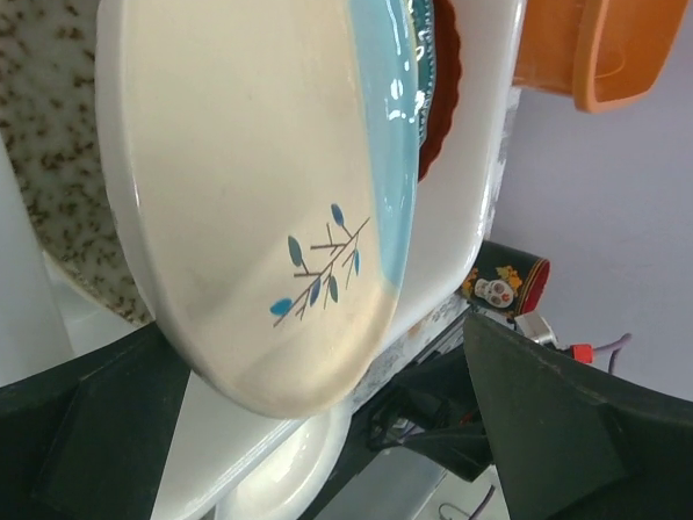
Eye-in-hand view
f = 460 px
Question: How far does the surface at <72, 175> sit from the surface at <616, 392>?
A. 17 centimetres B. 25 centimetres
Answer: A. 17 centimetres

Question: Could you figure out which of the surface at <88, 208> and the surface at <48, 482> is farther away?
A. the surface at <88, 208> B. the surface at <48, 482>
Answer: A. the surface at <88, 208>

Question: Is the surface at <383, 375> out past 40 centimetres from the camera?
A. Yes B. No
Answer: A. Yes

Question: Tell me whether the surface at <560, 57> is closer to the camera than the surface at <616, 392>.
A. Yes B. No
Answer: B. No

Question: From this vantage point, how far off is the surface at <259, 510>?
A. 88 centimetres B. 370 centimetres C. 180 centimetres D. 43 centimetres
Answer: D. 43 centimetres

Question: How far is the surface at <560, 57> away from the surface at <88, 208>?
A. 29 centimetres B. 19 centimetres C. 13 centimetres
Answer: A. 29 centimetres

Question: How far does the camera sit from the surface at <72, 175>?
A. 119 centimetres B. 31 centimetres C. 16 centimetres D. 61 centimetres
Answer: C. 16 centimetres

